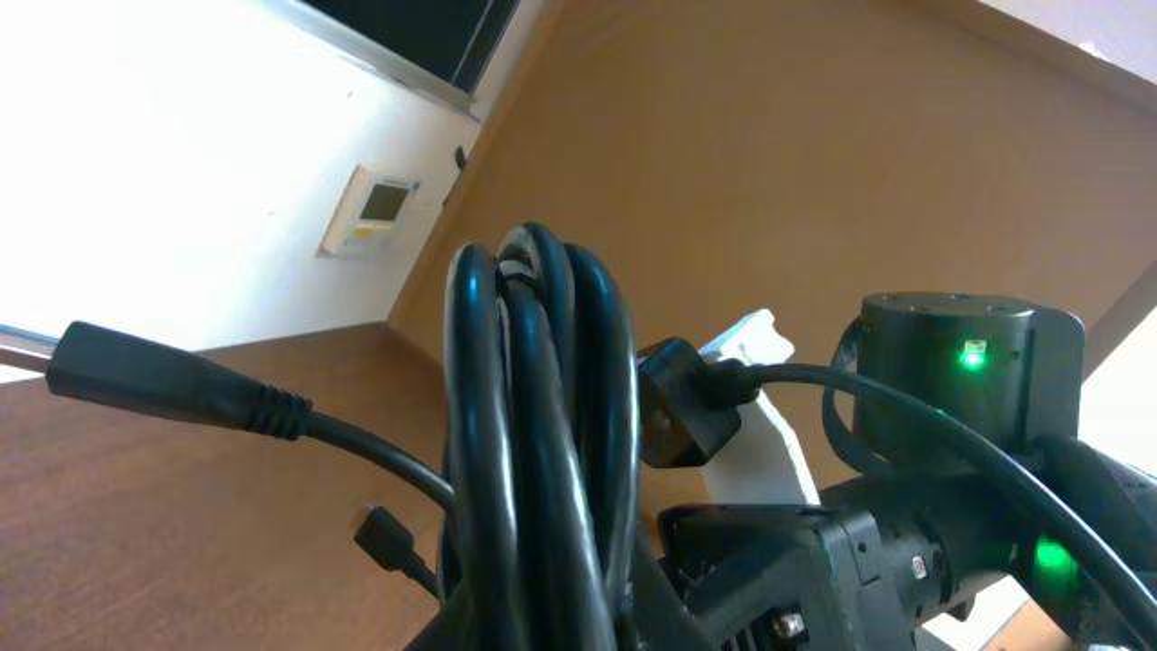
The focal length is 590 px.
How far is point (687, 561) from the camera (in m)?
0.214
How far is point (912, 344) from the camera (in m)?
0.218
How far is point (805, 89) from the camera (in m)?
0.782
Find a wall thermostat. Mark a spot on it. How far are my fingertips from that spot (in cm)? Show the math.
Where the fingertips would meet: pixel (573, 534), depth ≈ 9.5 cm
Wall thermostat: pixel (375, 201), depth ≈ 77.2 cm
Forward = object depth - fingertip depth = 77.2 - 9.5 = 67.7 cm
Right of the fingertips ≈ -26.9 cm
Down from the fingertips ≈ -19.9 cm
Distance = sqrt(forward^2 + right^2 + down^2) = sqrt(67.7^2 + (-26.9)^2 + (-19.9)^2) = 75.5 cm
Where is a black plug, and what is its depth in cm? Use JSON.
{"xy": [114, 369], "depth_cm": 11.2}
